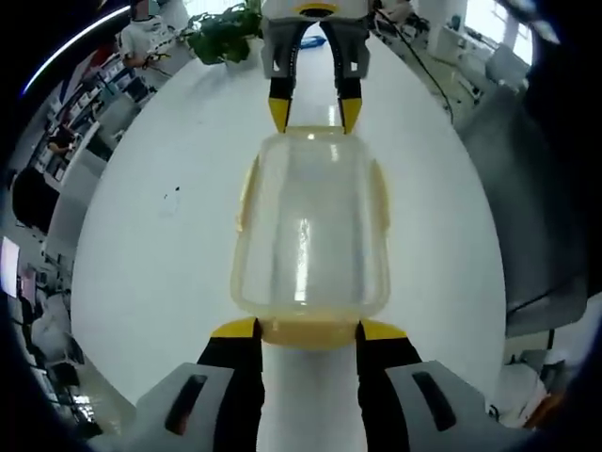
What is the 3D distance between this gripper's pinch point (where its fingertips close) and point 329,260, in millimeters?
85

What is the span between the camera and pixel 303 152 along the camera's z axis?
214 mm

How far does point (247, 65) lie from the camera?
538mm

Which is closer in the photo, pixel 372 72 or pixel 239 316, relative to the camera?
pixel 239 316

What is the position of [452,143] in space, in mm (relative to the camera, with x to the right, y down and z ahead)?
(298, -166, 301)

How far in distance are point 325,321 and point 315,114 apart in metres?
0.376

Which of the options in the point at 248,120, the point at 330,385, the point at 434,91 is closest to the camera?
the point at 330,385

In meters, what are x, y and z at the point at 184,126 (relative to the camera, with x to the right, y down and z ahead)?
(-0.336, -0.271, 0.424)

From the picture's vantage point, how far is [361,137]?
0.322 meters

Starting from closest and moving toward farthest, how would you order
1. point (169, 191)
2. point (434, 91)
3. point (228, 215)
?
point (228, 215), point (169, 191), point (434, 91)

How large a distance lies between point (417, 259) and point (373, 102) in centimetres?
34.1

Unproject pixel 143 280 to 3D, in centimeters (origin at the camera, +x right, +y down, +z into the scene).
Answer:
(-30.5, 10.2, 26.8)

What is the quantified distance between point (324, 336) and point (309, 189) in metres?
0.146

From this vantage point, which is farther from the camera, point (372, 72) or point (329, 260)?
point (372, 72)

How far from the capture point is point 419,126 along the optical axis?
32.3 centimetres

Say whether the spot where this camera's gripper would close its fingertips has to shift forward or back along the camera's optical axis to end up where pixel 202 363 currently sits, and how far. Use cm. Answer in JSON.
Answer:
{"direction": "back", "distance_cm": 6.6}

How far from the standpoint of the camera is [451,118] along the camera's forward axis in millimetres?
330

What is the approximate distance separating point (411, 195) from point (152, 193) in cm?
50.8

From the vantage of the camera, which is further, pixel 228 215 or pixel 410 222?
pixel 228 215

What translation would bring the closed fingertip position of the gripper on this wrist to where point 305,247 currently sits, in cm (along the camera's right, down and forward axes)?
(0.1, -2.8, 8.0)

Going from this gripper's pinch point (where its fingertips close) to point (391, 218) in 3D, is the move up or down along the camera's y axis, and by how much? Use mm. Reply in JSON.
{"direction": "up", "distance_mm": 59}

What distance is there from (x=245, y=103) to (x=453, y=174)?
48.7 cm

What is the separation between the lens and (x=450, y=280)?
216 millimetres

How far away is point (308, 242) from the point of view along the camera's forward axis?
0.672 ft

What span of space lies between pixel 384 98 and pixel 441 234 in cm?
32.9

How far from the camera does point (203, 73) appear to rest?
0.603 meters

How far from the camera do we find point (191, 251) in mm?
277
